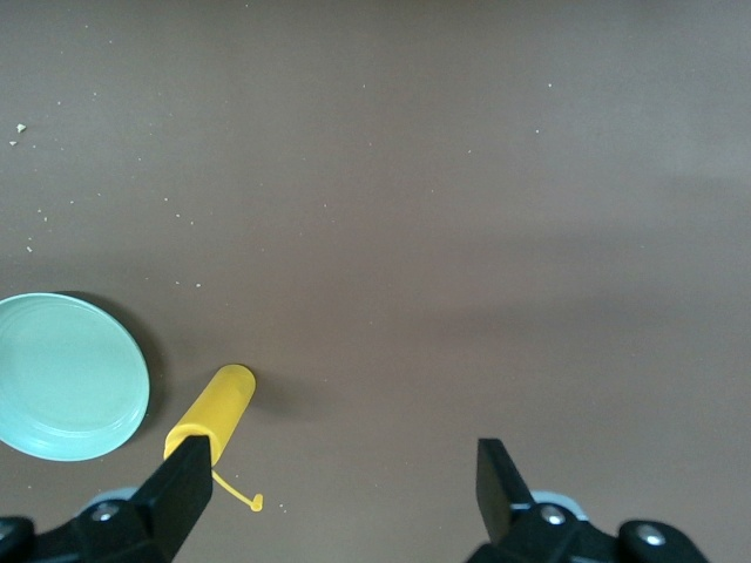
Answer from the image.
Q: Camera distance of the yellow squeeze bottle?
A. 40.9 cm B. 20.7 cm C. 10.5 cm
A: A.
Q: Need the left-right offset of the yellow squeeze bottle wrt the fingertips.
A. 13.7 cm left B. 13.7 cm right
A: A.
